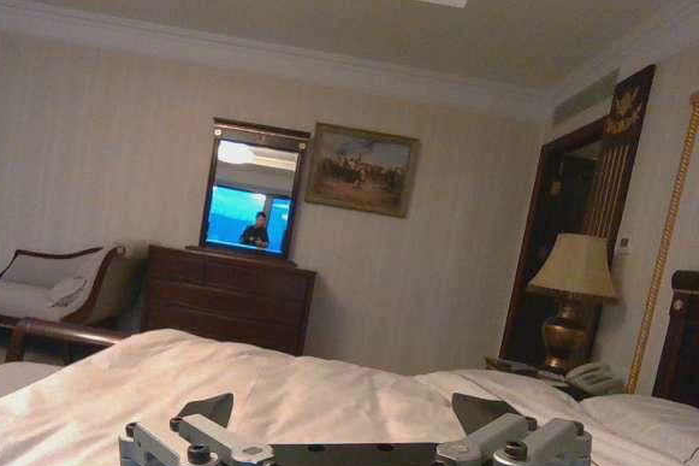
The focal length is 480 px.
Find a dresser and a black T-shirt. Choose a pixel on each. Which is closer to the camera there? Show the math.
Dresser: pixel (206, 293), depth ≈ 320.2 cm
Black T-shirt: pixel (254, 233), depth ≈ 361.5 cm
Depths: 320.2 < 361.5
Closer to the camera: dresser
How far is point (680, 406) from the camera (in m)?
1.68
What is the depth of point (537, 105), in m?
3.58
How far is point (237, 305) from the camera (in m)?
3.21
